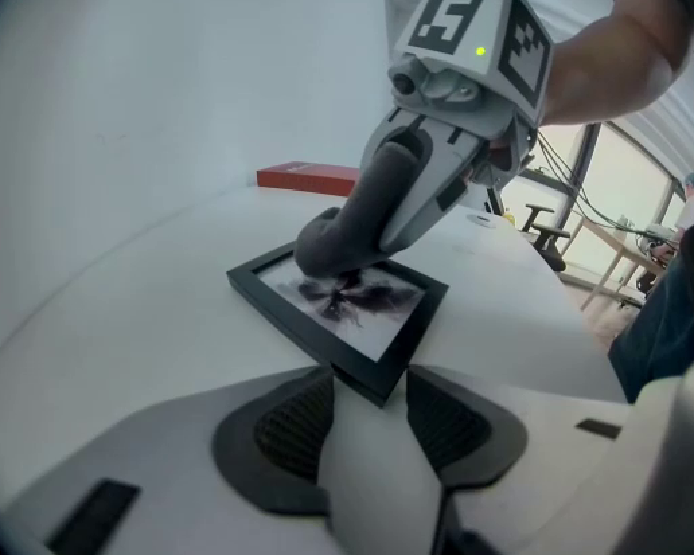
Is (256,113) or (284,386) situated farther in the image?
(256,113)

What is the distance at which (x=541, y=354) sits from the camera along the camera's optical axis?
0.117 metres

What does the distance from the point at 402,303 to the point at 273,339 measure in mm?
97

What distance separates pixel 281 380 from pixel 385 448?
0.062 m

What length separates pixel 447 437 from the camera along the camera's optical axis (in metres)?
0.060

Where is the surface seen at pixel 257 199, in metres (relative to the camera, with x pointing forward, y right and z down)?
(0.355, -0.170, -0.145)

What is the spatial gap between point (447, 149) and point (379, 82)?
1540 mm

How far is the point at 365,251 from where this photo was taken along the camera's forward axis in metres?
0.147

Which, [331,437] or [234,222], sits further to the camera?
[234,222]

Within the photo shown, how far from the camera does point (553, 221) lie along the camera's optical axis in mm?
1429

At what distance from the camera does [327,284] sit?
0.543 feet

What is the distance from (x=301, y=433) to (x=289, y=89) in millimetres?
689

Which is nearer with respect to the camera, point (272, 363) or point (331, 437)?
point (331, 437)

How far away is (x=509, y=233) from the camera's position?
0.322 metres

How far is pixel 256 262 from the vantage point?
0.174 metres

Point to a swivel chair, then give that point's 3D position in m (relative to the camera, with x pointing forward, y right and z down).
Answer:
(549, 230), at (0.818, 1.156, -0.266)

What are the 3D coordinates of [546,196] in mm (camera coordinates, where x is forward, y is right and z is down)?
(1351, 1945, -792)

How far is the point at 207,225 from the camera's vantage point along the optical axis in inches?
10.40
